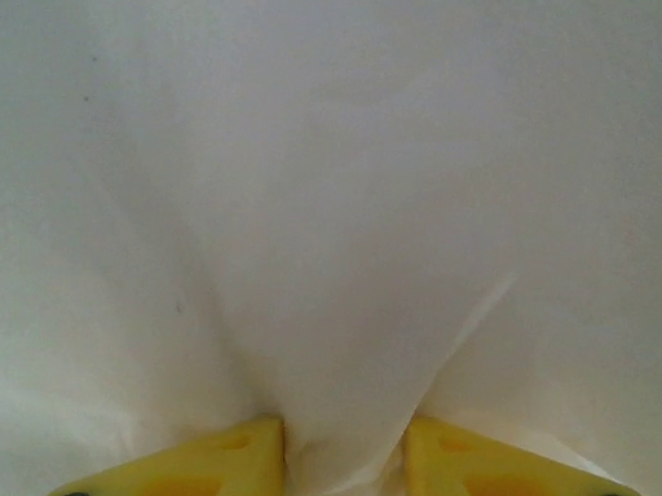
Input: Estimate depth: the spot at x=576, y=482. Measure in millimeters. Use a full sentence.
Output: Seen from the camera, the spot at x=576, y=482 lies at a depth of 65 mm.
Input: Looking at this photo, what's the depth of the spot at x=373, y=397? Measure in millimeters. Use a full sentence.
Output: The spot at x=373, y=397 has a depth from the camera of 83 mm.
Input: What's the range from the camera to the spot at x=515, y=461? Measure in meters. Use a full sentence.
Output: The distance between the lens and the spot at x=515, y=461 is 0.071 m.
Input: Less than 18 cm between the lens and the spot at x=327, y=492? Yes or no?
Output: yes
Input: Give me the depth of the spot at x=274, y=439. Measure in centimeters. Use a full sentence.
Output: The distance from the camera to the spot at x=274, y=439 is 8.0 cm.
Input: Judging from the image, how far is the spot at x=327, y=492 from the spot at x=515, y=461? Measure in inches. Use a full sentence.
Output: Going straight from the spot at x=327, y=492 to the spot at x=515, y=461 covers 1.5 in.
